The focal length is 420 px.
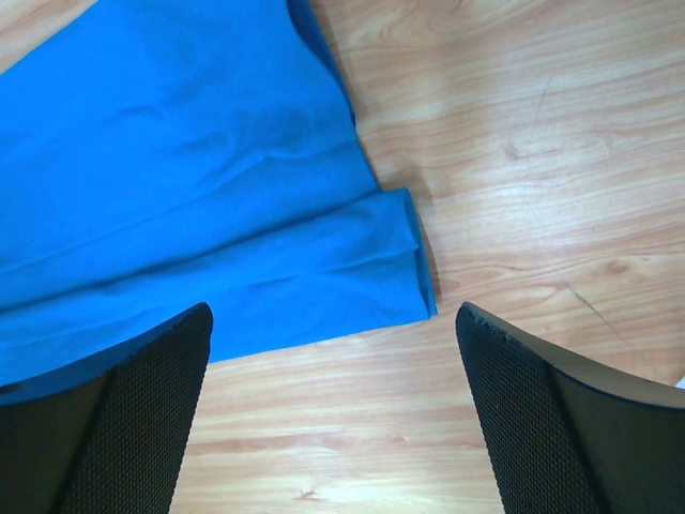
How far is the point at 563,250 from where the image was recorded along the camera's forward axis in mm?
215

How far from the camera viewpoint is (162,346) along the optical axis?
106 mm

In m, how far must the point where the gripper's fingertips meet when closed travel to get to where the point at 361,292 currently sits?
0.092

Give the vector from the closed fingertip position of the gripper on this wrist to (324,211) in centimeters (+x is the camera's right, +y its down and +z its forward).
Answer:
(-0.6, -4.5, 8.2)

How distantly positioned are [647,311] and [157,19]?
0.292 meters

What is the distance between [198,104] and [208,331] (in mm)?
133

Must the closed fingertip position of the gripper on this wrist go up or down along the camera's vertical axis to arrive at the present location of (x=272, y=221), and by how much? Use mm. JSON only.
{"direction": "up", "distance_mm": 40}

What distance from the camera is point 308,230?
0.233 m

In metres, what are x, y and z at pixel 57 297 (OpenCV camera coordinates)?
(-0.208, 0.031, 0.304)

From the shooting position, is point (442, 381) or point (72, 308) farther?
point (72, 308)

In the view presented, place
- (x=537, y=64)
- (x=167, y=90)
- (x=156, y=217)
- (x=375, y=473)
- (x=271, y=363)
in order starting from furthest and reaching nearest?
(x=375, y=473), (x=271, y=363), (x=156, y=217), (x=167, y=90), (x=537, y=64)

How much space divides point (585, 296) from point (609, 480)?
181 millimetres

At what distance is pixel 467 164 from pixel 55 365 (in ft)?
1.142

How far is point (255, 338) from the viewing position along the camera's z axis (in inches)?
10.79

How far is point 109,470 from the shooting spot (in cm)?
8.1

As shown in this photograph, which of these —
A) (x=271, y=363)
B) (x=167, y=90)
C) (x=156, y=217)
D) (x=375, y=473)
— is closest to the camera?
(x=167, y=90)

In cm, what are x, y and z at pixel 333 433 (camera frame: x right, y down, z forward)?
(-0.3, 13.3, 30.9)

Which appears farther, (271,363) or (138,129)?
(271,363)

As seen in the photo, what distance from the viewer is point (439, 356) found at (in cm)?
25.9

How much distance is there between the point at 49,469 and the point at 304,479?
31.3 cm

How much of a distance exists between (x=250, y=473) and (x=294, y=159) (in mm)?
275

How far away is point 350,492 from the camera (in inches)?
13.14

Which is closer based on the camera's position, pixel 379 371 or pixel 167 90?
pixel 167 90

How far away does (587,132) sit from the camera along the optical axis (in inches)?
7.45

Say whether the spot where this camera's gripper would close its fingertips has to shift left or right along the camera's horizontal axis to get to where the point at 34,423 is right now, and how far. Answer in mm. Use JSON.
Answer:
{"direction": "left", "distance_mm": 45}

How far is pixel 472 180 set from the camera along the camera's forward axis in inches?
8.25

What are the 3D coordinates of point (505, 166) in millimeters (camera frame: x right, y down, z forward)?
(83, -44, 203)
